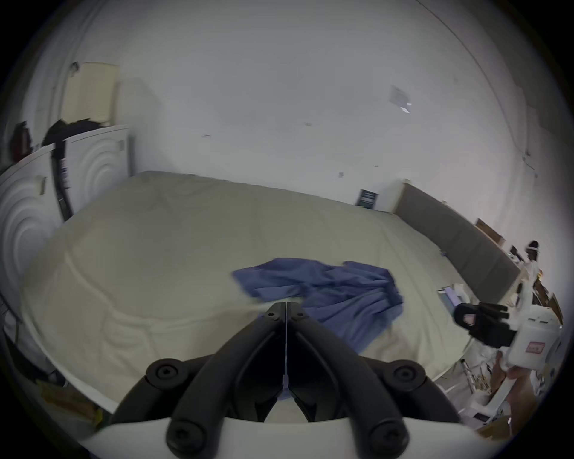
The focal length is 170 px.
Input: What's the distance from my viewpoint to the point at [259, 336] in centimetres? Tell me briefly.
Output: Close to 7.1 centimetres.
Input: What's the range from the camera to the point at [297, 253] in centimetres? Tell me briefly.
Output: The point at [297, 253] sits about 54.4 centimetres away.
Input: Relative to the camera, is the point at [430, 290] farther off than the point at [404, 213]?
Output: no
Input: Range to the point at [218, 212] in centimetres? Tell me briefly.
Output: 65.1 centimetres from the camera.
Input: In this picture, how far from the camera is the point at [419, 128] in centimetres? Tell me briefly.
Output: About 97.1 centimetres from the camera.
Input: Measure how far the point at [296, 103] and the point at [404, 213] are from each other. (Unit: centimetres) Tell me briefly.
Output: Roughly 120.0 centimetres in a straight line.
